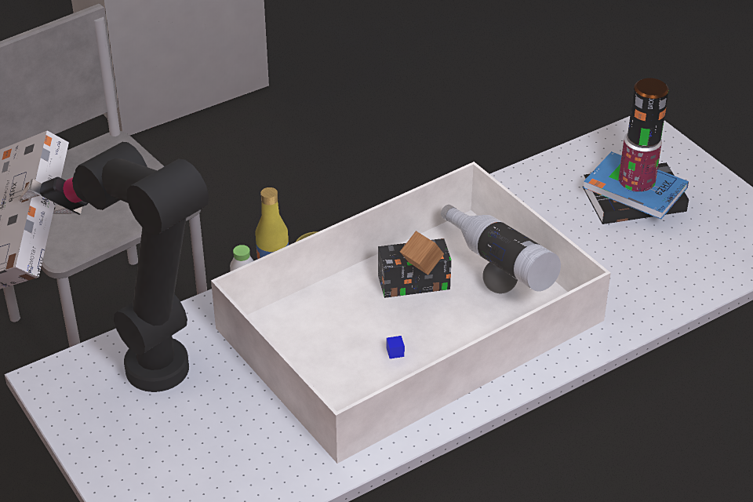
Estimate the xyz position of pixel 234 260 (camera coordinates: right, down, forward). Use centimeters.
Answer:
(-26.1, 1.7, 275.2)

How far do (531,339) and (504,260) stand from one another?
0.154 meters

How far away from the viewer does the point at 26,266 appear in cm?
266.5

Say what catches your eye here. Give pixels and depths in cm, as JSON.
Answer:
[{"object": "bottle", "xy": [507, 249], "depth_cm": 271.0}, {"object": "can", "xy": [638, 165], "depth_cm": 293.9}]

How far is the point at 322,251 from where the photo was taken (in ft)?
9.236

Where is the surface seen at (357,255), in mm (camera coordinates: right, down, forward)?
(-37, 8, 2882)

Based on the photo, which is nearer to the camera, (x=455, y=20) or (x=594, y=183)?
(x=594, y=183)

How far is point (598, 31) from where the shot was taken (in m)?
5.209

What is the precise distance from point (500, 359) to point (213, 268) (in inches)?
70.22

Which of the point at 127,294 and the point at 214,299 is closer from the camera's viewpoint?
the point at 214,299

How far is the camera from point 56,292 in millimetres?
4206

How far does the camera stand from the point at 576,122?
4809 mm

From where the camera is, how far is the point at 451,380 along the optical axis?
2.587 metres

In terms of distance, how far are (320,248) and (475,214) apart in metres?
0.371

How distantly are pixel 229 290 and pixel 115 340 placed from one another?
23.1 centimetres

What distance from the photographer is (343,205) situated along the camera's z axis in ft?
14.745

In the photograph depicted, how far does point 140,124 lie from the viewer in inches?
186.98

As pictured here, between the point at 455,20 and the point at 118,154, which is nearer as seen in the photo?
the point at 118,154
